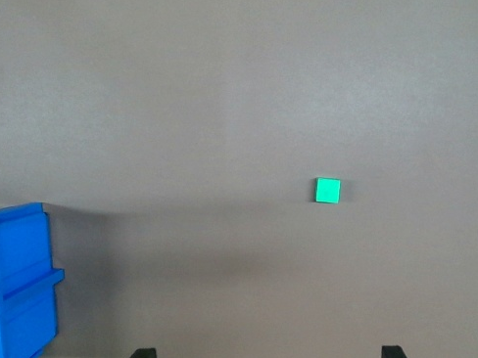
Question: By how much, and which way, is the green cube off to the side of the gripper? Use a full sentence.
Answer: The side-to-side move that centers the gripper on the green cube is 6.7 centimeters to the right.

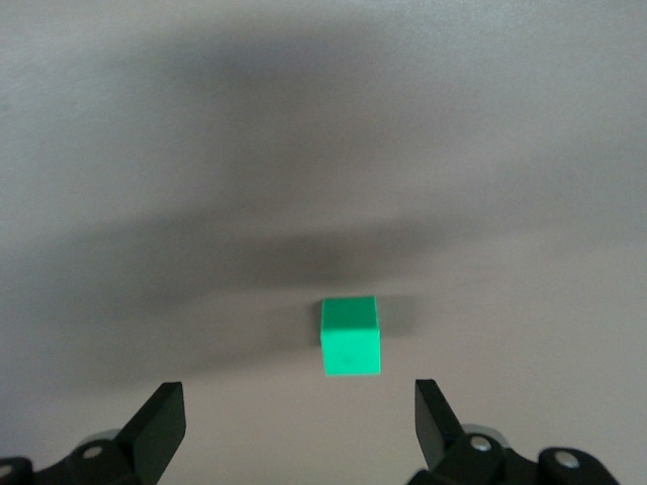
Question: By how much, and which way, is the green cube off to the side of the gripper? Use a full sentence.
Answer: The side-to-side move that centers the gripper on the green cube is 2.6 centimeters to the right.

